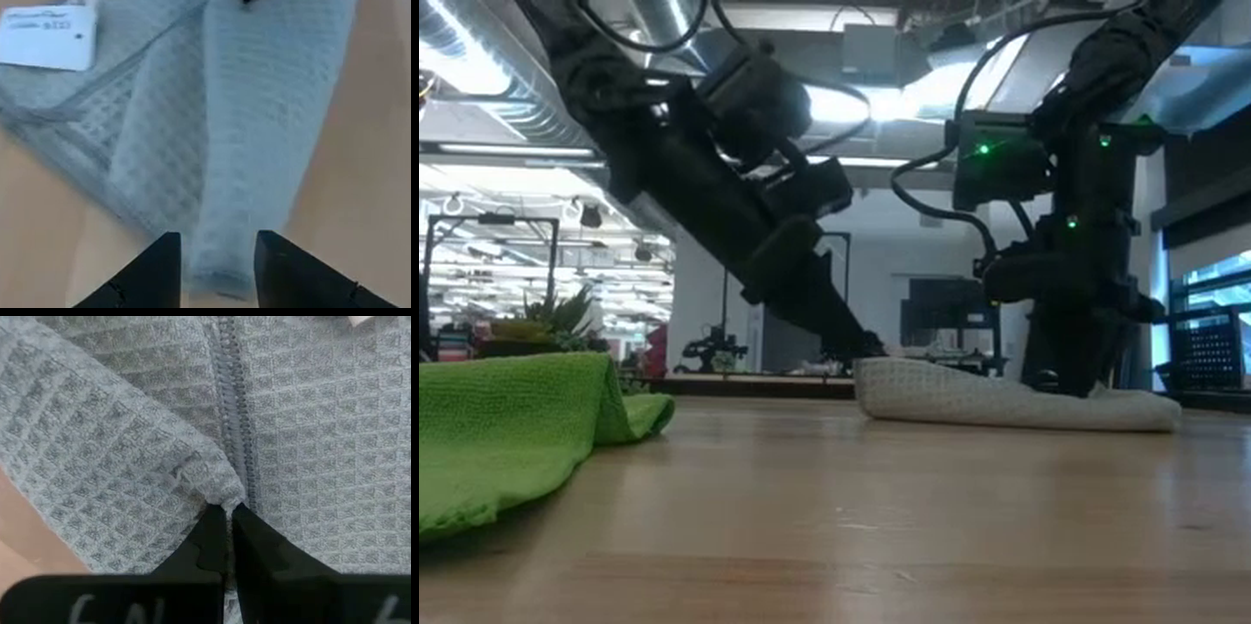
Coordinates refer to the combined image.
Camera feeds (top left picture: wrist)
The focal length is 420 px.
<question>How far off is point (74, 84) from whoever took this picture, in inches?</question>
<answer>8 inches.</answer>
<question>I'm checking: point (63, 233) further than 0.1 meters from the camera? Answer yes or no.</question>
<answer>Yes.</answer>
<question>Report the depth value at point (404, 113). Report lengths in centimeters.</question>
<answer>19 centimeters.</answer>
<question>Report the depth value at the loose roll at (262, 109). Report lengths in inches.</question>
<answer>6 inches.</answer>
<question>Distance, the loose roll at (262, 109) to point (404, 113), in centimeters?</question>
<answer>7 centimeters.</answer>
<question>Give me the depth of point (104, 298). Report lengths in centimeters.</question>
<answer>7 centimeters.</answer>
